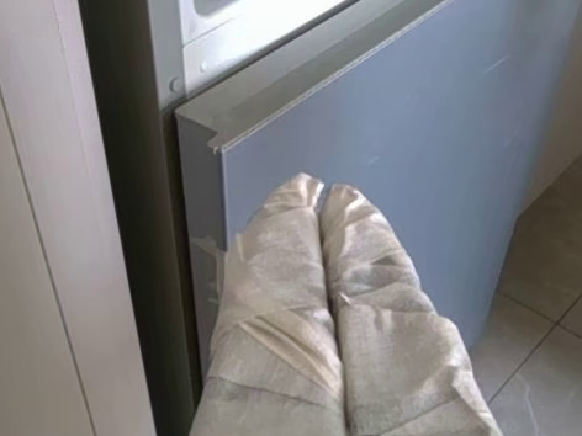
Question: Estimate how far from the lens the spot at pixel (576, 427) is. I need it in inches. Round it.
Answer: about 51 inches

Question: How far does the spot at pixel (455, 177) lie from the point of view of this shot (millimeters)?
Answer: about 920 millimeters

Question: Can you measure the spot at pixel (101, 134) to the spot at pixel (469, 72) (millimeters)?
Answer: about 399 millimeters

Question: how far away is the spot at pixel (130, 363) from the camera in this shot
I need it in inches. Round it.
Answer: about 29 inches

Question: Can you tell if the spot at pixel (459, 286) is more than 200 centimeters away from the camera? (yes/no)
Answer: no

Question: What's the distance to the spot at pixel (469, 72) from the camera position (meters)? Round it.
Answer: about 0.81 meters

